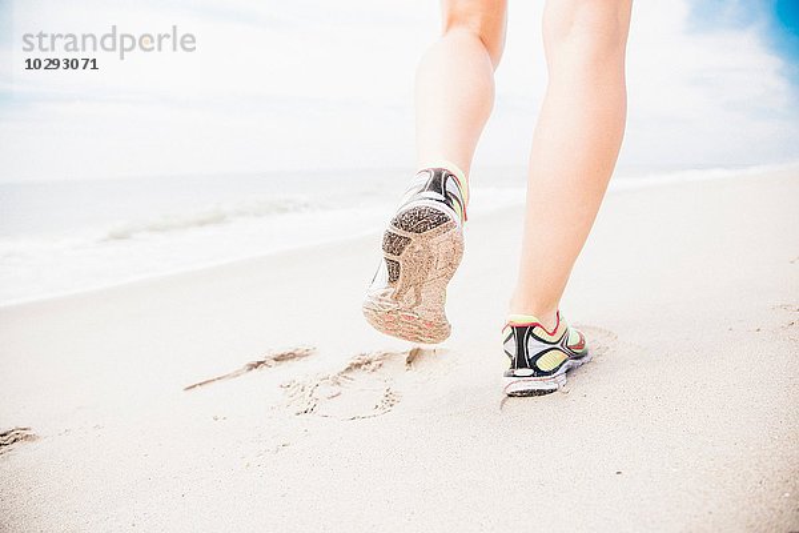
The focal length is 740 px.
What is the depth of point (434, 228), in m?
0.988
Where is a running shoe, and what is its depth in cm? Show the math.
Pixel: (420, 259)
Opposite edges: (400, 337), (442, 168)
Apparent size = sqrt((442 - 400)^2 + (337 - 168)^2) = 174 px
Physical size ≈ 24.0 cm
Distance = focal length * physical size / apparent size = 740 * 24.0 / 174 = 102.1 cm
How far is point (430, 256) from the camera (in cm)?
100.3
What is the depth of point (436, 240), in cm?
99.7
